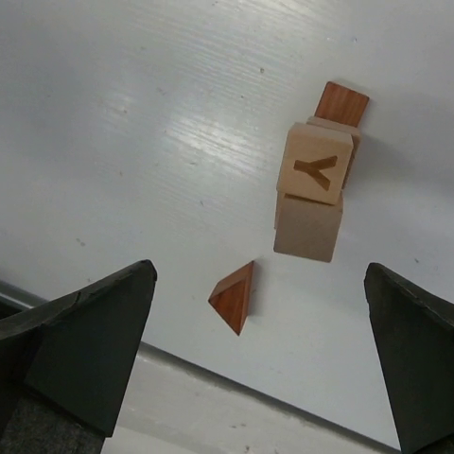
Q1. If the camera may only move in a straight line, which of the wedge or the tower is the shorter trip to bump?
a: the tower
b: the wedge
A1. a

Q2. Moving the wedge only sideways to close the gap with the tower, does it go right or left?
a: right
b: left
A2. a

Q3. Which side of the frame should the arm head for if it wants to avoid the tower: right or left?
a: right
b: left
A3. b

Q4. If the image were displayed upside down on a monitor, which of the wedge or the tower would a viewer see further up the screen?
a: the tower
b: the wedge
A4. b

Q5. When rendering a z-buffer whose values increase with distance from the camera, which has the smaller value, the wedge or the tower?
a: the wedge
b: the tower
A5. b

